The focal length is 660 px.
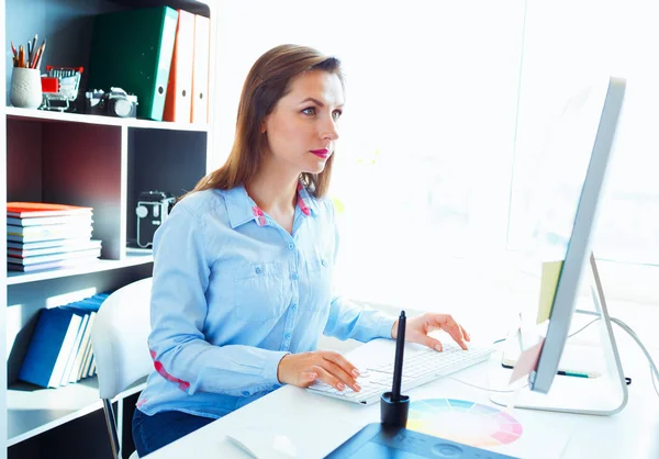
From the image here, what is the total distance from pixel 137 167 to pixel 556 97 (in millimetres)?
1444

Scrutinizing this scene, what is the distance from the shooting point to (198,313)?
129 cm

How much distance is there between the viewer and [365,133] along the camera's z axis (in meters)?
2.42

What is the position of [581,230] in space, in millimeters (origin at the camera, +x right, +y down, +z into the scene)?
(282, 1, 739)

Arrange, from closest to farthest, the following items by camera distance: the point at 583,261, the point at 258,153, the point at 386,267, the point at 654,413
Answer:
the point at 583,261
the point at 654,413
the point at 258,153
the point at 386,267

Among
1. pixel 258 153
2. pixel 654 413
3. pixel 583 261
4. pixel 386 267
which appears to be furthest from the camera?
pixel 386 267

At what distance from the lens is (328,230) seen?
5.24 ft

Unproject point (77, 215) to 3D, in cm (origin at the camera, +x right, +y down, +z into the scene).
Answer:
(-71, -4, 186)

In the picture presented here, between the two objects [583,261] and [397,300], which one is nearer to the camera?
[583,261]

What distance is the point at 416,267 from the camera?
2.41 metres

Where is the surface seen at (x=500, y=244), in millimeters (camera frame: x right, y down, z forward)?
(582, 51, 2252)

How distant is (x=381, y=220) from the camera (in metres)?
2.48

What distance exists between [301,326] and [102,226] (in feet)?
2.82

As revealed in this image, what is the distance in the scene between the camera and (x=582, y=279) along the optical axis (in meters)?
0.76

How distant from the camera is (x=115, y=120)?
6.16ft

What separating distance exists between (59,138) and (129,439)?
1.00 metres

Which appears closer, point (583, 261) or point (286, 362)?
point (583, 261)

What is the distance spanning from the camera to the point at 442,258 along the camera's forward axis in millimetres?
2404

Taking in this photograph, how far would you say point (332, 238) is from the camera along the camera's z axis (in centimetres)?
160

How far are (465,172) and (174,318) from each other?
135cm

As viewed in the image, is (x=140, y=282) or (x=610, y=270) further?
(x=610, y=270)

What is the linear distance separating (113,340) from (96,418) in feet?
2.97

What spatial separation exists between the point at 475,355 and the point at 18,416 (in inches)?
47.4
